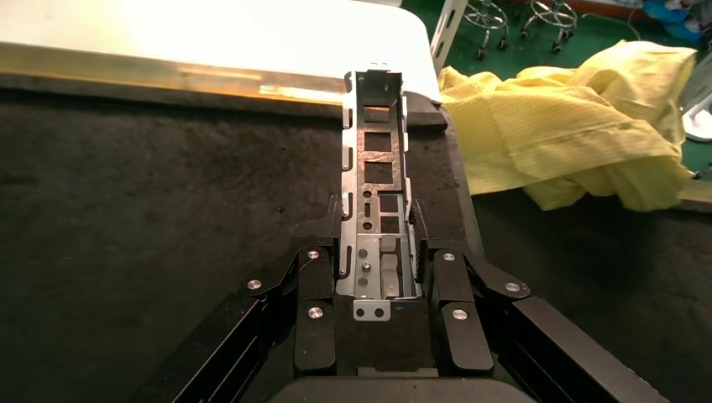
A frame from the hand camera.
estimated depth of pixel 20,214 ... 280 millimeters
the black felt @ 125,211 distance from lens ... 296 millimeters
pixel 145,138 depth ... 337 millimeters
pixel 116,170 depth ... 315 millimeters
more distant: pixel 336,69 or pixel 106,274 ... pixel 336,69
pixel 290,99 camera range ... 392 millimeters
